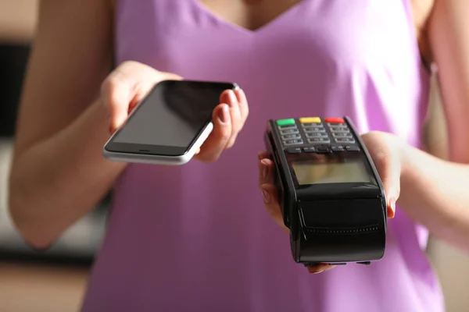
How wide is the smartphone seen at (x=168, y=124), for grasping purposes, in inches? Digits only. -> 2.6
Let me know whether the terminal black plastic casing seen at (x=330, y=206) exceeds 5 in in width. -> No
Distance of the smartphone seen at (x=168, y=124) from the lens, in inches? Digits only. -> 28.6
